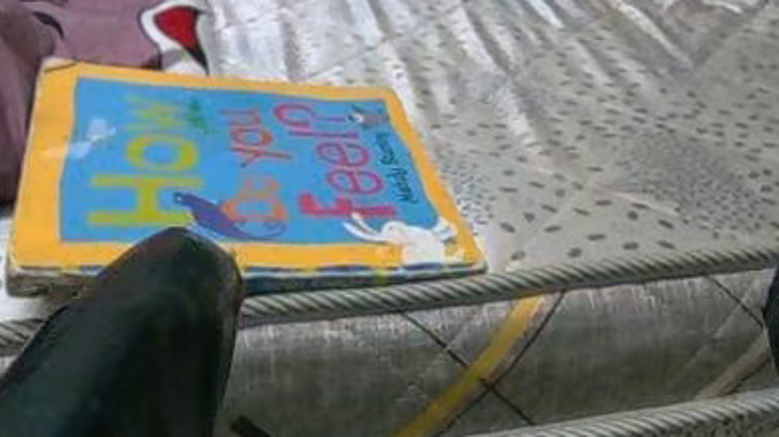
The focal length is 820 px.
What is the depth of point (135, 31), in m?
0.48
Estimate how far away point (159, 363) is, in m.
0.07
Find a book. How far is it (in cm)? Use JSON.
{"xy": [231, 185], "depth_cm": 37.6}
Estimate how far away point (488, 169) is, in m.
0.45
